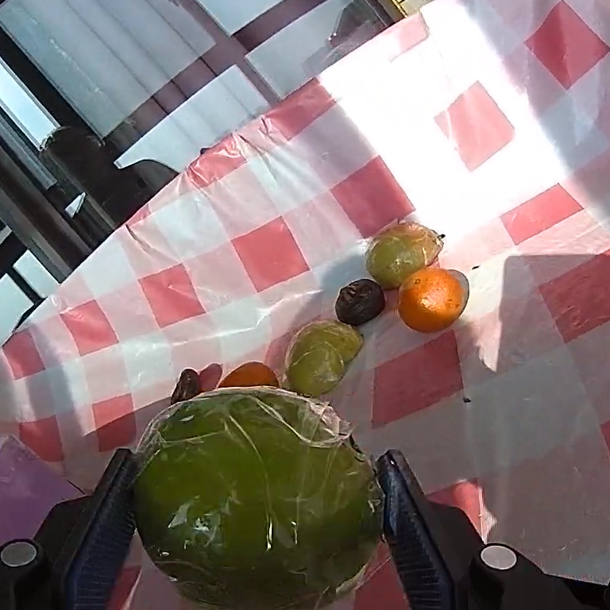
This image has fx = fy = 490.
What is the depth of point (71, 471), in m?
0.53
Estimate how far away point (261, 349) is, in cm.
45.5
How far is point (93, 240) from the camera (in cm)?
60.1
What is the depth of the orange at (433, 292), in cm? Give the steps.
Physical size ≈ 3.9 cm
Edges: (425, 332), (438, 268)
Apparent size = √((438 − 425)² + (332 − 268)²) = 65 px
Depth = focal length × physical size ÷ apparent size = 490 × 3.9 ÷ 65 = 29.4 cm
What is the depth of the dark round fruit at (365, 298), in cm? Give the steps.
Physical size ≈ 3.9 cm
Edges: (336, 314), (383, 290)
Apparent size = √((383 − 336)² + (314 − 290)²) = 53 px
Depth = focal length × physical size ÷ apparent size = 490 × 3.9 ÷ 53 = 36.1 cm
